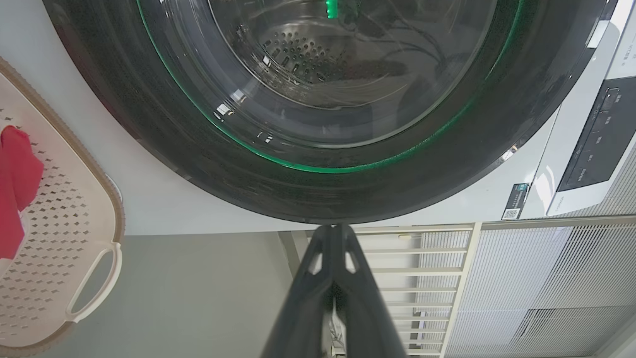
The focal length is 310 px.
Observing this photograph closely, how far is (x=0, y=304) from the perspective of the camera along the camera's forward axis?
347 mm

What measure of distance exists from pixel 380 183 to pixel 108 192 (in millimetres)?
369

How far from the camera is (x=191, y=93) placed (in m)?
0.331

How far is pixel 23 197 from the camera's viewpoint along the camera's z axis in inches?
14.16

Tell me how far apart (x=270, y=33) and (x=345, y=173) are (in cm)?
17.8

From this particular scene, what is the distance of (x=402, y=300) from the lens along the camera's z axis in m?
1.786

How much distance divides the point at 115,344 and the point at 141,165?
404 millimetres

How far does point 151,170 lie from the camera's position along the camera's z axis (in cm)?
42.5

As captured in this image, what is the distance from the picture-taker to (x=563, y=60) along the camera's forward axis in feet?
0.835

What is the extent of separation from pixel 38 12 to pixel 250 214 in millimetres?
326

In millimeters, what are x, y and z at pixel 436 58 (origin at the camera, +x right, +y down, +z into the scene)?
(126, -129, 322)

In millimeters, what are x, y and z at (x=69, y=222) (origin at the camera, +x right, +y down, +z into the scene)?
(-340, 60, 423)

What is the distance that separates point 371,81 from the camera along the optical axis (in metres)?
0.354

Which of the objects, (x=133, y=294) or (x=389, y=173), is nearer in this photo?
(x=389, y=173)

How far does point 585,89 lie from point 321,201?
0.311 meters

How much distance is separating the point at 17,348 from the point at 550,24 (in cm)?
58.3

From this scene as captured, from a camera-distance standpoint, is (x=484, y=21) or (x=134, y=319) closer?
(x=484, y=21)

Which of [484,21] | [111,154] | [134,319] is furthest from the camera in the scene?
[134,319]

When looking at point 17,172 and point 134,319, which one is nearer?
point 17,172

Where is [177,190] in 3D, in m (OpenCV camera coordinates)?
(-0.200, 0.017, 0.445)

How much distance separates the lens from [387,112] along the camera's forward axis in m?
0.357

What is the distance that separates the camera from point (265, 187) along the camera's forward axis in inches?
14.87

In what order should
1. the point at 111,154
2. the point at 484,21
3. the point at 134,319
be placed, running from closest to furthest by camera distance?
the point at 484,21 < the point at 111,154 < the point at 134,319
